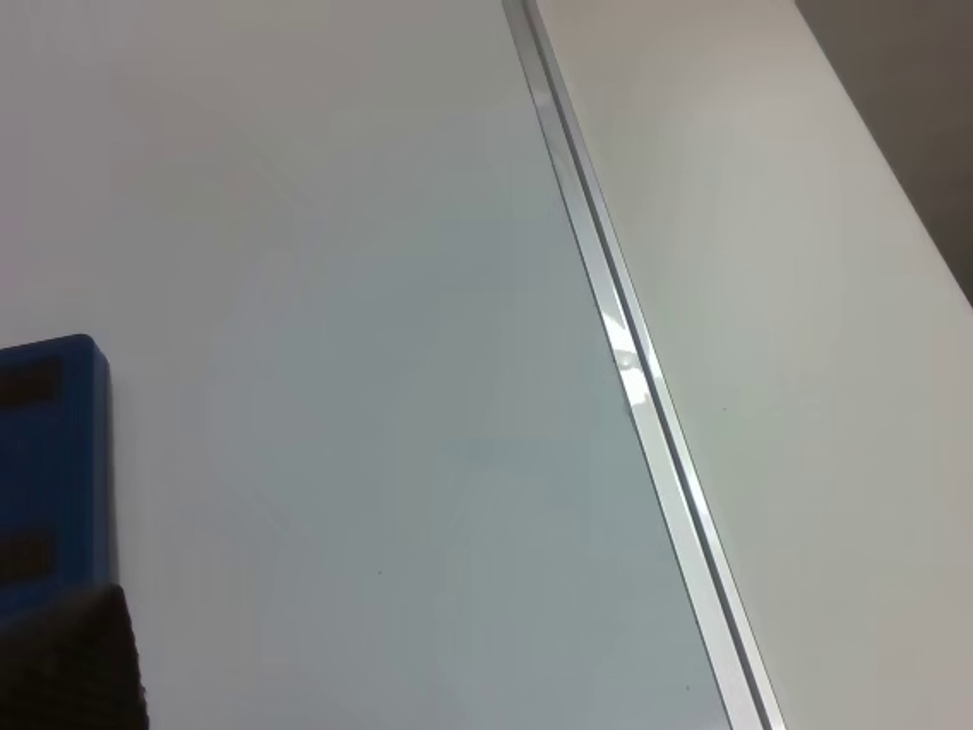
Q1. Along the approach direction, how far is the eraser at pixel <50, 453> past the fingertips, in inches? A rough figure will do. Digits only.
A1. 10

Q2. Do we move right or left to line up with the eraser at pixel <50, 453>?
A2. left

